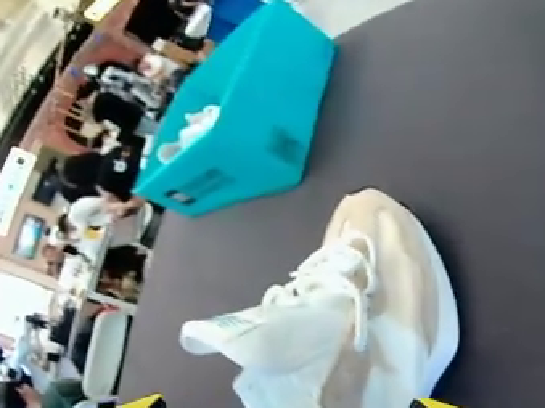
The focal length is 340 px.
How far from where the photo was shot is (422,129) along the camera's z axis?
324 millimetres

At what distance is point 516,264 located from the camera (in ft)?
0.636

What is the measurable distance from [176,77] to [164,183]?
4.248 meters

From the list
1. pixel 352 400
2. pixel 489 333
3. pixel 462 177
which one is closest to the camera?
pixel 352 400

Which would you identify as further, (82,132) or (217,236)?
(82,132)

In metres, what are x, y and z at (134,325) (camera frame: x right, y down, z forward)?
(-0.375, 0.307, 0.808)

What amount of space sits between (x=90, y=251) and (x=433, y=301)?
8.767 feet

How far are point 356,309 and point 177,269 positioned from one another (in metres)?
0.566

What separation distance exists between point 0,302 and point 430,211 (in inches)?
260.15

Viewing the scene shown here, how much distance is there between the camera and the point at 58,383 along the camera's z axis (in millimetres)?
1318

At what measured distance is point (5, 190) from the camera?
16.481 feet

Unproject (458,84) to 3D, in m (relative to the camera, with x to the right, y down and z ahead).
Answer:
(0.192, -0.139, 0.309)

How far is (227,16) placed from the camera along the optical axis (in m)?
2.782

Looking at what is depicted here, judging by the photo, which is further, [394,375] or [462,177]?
[462,177]

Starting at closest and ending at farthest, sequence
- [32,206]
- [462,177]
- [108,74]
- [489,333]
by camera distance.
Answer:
1. [489,333]
2. [462,177]
3. [108,74]
4. [32,206]

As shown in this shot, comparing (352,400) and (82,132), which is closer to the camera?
(352,400)

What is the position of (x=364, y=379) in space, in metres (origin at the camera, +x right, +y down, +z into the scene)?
(0.051, 0.096, 0.163)

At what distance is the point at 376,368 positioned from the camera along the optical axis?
0.172m

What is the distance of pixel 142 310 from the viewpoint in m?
0.791

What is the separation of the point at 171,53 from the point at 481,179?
532.0cm

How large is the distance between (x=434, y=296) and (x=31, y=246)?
22.312 ft

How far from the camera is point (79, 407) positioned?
122.6 centimetres

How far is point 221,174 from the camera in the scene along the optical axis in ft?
1.581
